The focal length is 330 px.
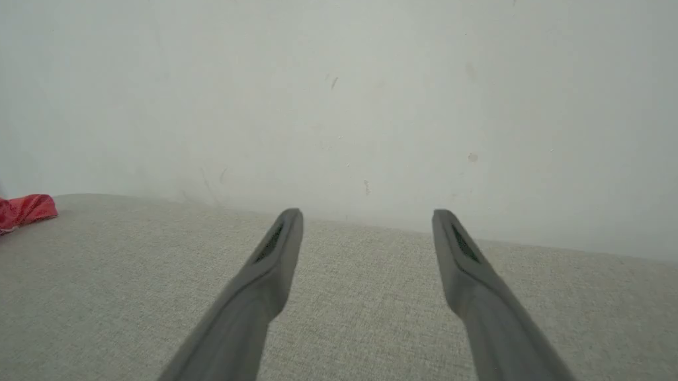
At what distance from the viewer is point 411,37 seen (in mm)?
286

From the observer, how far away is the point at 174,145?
1.692ft

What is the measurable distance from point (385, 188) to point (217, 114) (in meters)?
0.24

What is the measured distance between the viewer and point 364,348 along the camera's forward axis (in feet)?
0.62

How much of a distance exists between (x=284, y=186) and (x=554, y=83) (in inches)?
13.27

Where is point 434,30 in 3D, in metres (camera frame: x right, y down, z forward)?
(0.084, -0.142, 0.275)

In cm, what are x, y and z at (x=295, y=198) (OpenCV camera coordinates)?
(-6.1, 1.0, 45.8)

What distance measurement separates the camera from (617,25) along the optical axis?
0.21 meters

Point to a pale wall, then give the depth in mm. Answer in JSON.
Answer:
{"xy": [372, 72], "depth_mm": 320}

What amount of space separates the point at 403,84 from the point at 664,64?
8.17 inches

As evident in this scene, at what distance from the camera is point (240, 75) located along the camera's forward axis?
0.40 metres

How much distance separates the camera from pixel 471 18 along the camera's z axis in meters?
0.26

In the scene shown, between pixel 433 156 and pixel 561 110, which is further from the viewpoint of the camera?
pixel 433 156

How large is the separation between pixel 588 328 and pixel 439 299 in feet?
0.29

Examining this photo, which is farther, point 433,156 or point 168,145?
point 168,145

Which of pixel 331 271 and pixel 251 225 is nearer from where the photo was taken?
pixel 331 271

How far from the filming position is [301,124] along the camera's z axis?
39.1 cm

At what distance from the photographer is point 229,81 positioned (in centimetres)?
40.7
